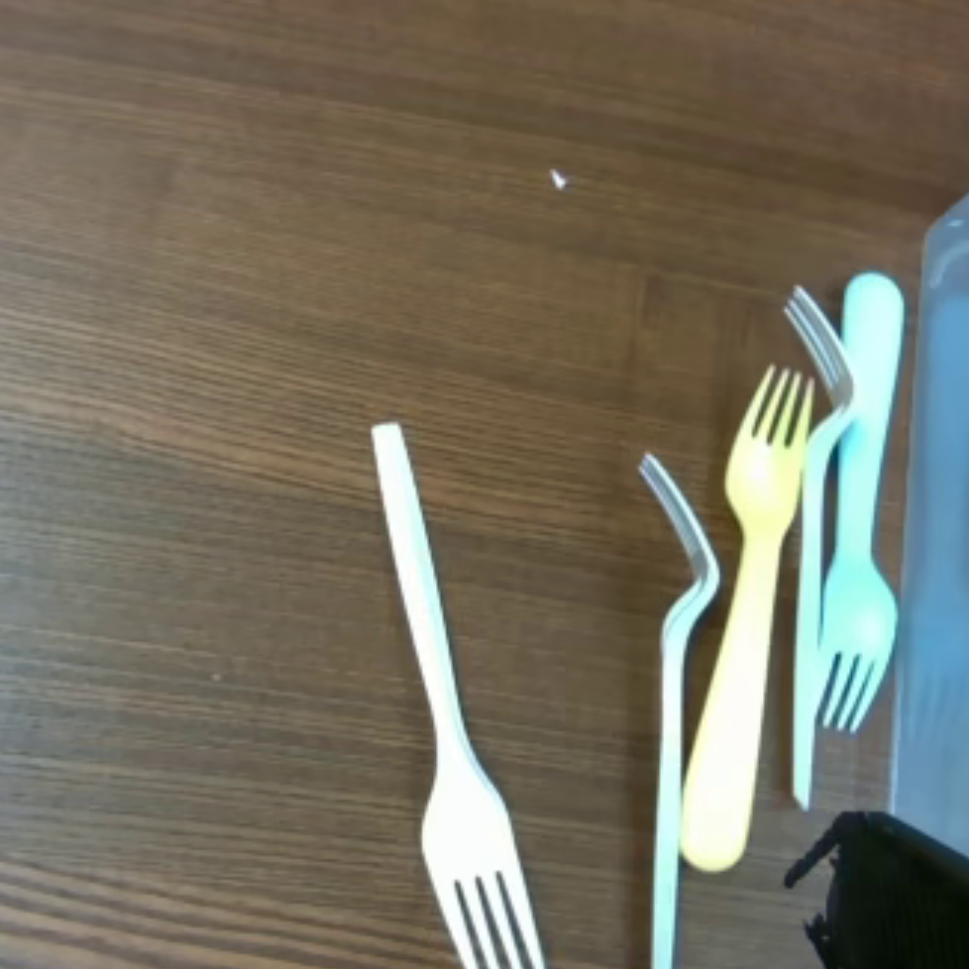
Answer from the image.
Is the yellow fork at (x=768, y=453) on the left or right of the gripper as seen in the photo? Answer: Hmm, right.
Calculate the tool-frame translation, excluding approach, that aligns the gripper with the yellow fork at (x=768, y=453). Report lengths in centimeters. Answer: Shift 12.9 cm right and 4.8 cm down.
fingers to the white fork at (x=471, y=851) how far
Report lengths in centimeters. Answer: Looks like 19.5 cm.
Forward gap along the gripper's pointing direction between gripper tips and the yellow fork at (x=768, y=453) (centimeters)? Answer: The yellow fork at (x=768, y=453) is 22.2 cm ahead.
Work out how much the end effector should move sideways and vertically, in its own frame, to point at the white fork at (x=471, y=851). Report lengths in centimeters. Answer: The gripper should go 2.8 cm right and 13.7 cm down.
